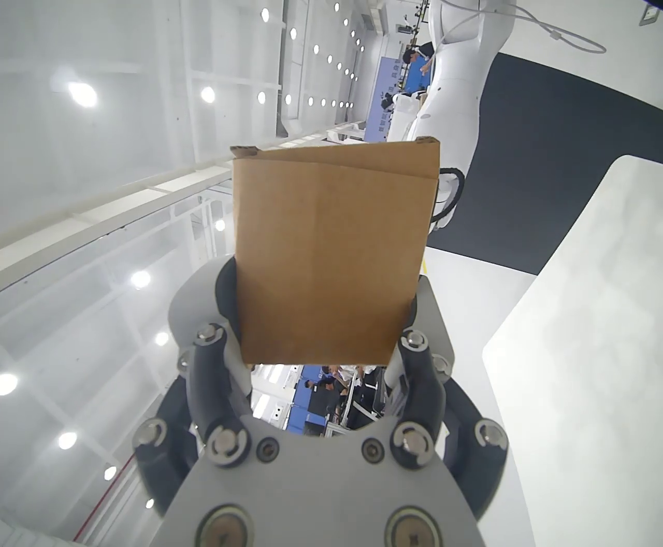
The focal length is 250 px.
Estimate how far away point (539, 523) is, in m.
0.386
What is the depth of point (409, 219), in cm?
10.0
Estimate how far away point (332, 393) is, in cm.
308.2
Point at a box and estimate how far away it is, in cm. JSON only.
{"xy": [332, 225], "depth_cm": 9.8}
